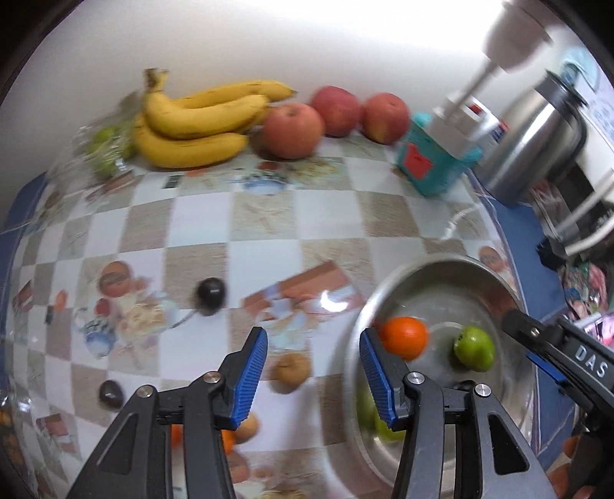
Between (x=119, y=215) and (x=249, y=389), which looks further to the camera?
(x=119, y=215)

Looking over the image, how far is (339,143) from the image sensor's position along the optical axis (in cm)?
29.1

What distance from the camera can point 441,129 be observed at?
0.573 ft

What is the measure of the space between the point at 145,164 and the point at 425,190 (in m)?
0.381

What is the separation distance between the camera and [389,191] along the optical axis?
262mm

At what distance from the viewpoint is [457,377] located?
0.185 m

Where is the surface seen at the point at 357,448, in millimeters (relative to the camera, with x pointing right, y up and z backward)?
(32, -124, -128)

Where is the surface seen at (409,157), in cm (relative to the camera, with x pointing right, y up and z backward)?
(12.4, 14.2, -25.4)

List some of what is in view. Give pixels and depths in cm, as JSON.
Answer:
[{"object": "orange", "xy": [405, 338], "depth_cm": 16.1}, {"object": "bowl", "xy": [422, 265], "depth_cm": 18.9}, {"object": "small brown fruit", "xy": [290, 372], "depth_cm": 15.5}, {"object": "dark fruit", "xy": [210, 294], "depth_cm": 17.4}]

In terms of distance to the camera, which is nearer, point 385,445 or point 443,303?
point 385,445

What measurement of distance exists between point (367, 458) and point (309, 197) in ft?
0.802

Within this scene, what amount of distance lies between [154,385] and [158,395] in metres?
0.132

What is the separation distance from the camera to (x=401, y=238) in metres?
0.236

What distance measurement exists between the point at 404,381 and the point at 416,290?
14.5 centimetres

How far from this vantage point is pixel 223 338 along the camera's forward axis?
0.179m

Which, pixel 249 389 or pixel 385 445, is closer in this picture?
pixel 249 389

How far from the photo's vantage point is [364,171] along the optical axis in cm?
27.1

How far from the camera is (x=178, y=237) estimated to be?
206 millimetres
